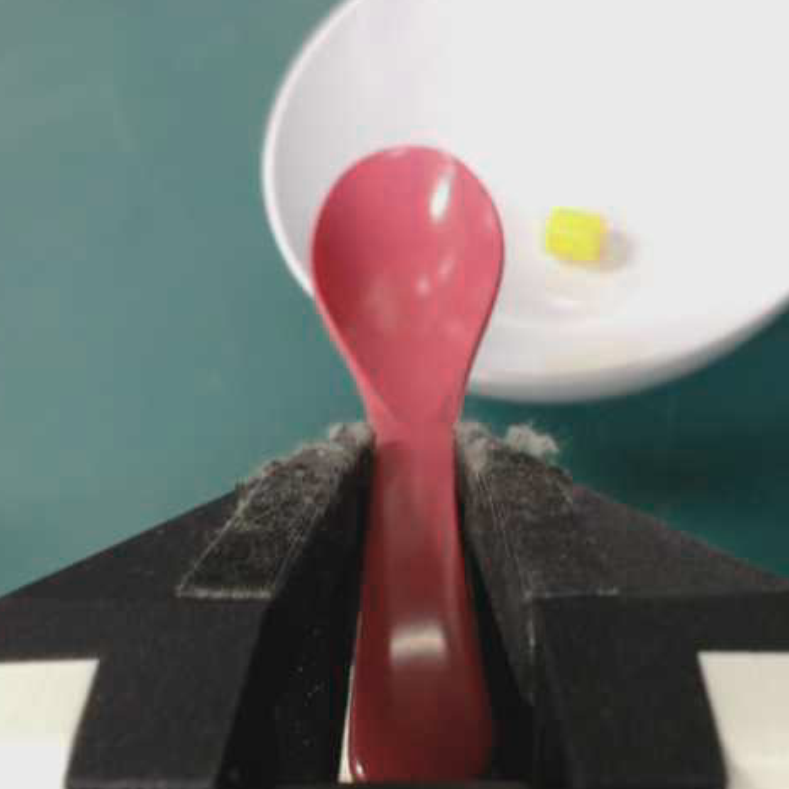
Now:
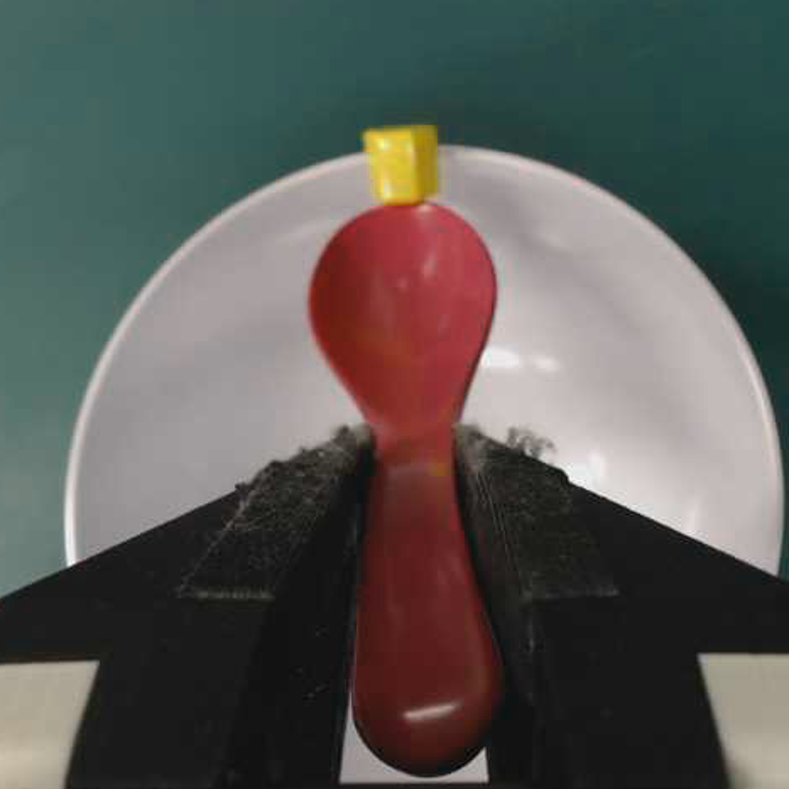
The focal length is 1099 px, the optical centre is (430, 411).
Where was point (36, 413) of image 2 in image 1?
[215, 200]
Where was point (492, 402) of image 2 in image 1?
[616, 168]
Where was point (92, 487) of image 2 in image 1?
[288, 134]
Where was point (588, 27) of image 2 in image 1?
out of view
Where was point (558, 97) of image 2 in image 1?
out of view
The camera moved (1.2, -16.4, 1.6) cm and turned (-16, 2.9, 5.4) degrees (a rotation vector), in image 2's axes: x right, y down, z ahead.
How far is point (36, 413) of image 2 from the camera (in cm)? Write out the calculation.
Match in image 1: (215, 200)
Lens distortion: small
Without the rotation = (215, 200) rotated by (16, -2.9, -5.4) degrees = (95, -123)
Disparity in y = -123 - 413 = -536 px
Pixels from centre = -123 - 411 = -534 px
Depth = (focal length * move down - pixels from centre * move ahead) / disparity = (1099 * (-16.4) - (-534) * 1.6) / (-536) = (-18023.6 - (-854.4)) / (-536) = -17169.2 / (-536) = 32.0 cm
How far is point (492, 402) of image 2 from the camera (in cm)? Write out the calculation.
Match in image 1: (616, 168)
Lens distortion: small
Without the rotation = (616, 168) rotated by (16, -2.9, -5.4) degrees = (535, -198)
Disparity in y = -198 - 402 = -600 px
Pixels from centre = -198 - 411 = -609 px
Depth = (focal length * move down - pixels from centre * move ahead) / disparity = (1099 * (-16.4) - (-609) * 1.6) / (-600) = (-18023.6 - (-974.4)) / (-600) = -17049.2 / (-600) = 28.4 cm
